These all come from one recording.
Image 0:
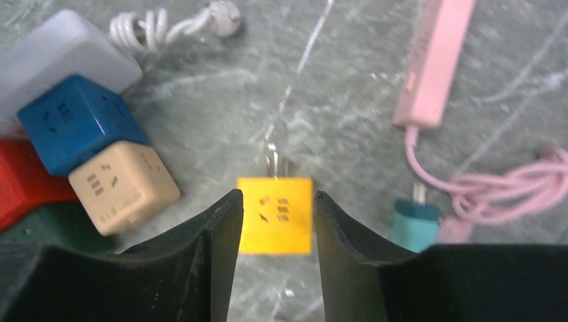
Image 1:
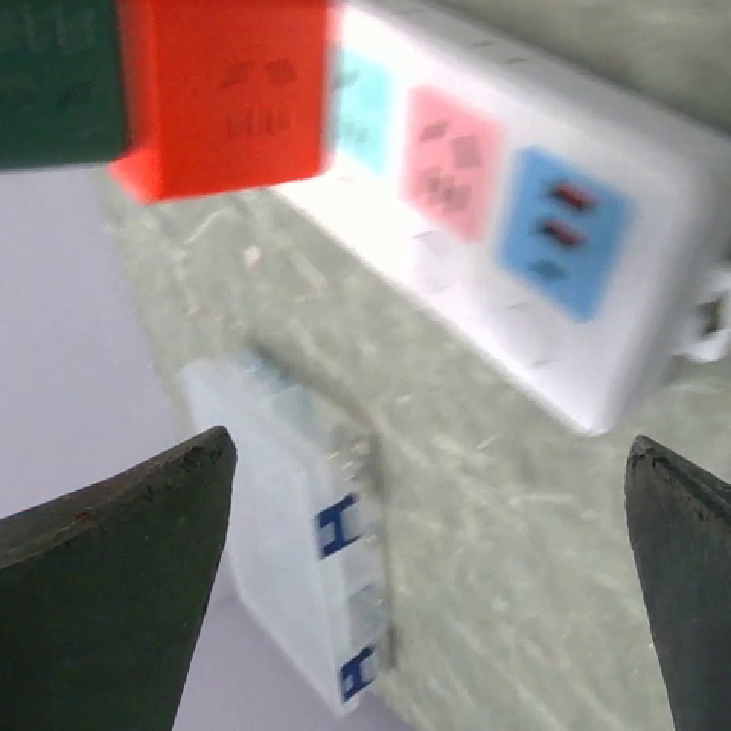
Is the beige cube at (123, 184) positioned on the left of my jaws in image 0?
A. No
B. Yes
B
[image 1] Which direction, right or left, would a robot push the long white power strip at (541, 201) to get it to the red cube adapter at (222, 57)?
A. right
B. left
B
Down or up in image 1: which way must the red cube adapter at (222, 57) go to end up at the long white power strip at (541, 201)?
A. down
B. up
A
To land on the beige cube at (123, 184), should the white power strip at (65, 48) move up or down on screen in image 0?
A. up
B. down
B
